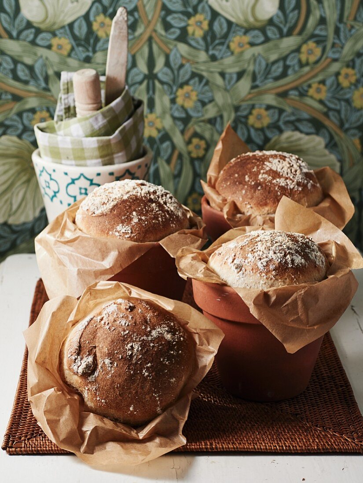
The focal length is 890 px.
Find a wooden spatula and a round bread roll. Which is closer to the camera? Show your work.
Wooden spatula: at (116, 57), depth: about 105.7 cm
Round bread roll: at (128, 360), depth: about 79.6 cm
Compare the depths: 79.6 < 105.7
Closer to the camera: round bread roll
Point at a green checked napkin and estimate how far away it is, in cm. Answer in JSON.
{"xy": [92, 131], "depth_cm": 104.4}
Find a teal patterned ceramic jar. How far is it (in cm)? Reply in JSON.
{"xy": [81, 179], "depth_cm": 103.7}
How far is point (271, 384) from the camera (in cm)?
85.8
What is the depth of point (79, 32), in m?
1.182
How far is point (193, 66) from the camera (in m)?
1.204
